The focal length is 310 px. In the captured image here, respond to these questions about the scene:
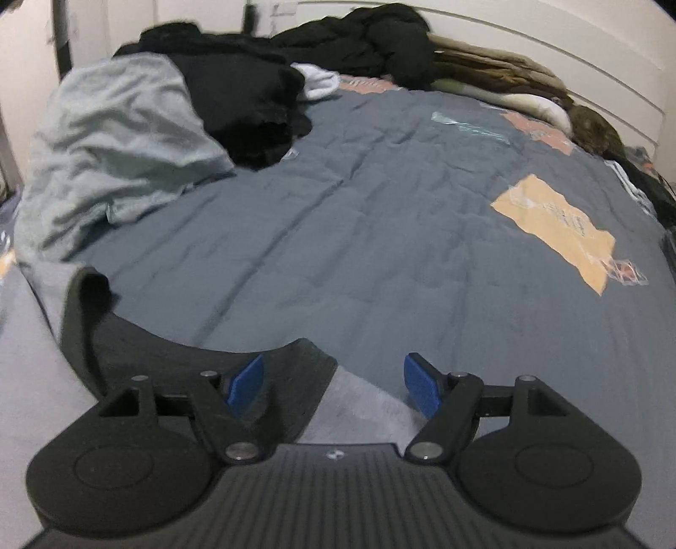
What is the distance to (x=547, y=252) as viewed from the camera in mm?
303

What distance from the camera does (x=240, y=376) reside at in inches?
3.89

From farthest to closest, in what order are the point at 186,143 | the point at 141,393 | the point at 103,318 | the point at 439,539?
the point at 186,143
the point at 103,318
the point at 141,393
the point at 439,539

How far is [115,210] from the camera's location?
0.28 m

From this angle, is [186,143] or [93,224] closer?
[93,224]

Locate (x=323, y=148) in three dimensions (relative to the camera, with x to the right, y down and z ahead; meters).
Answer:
(-0.016, -0.196, 0.425)

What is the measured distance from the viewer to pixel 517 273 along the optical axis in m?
0.27

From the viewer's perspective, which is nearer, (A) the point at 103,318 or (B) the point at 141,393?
(B) the point at 141,393

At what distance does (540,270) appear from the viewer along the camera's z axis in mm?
281

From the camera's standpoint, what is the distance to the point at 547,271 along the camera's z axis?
280 mm

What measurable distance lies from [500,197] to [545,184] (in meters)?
0.15

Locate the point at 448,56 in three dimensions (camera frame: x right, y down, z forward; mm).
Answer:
(349, -695, 731)

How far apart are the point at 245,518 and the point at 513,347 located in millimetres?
235

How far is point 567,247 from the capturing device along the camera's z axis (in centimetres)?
31.4

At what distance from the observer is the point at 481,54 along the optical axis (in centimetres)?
70.5

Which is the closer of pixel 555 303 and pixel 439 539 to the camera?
pixel 439 539

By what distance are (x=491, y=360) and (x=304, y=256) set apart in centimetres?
17.4

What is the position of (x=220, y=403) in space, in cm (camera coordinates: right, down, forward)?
(-3.0, 3.1, 7.4)

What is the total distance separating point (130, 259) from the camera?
0.25 meters

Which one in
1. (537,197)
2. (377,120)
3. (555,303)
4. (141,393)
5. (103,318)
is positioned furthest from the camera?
(377,120)

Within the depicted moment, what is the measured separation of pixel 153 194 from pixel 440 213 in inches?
12.97

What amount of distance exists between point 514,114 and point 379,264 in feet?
2.69

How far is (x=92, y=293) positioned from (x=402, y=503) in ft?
0.84
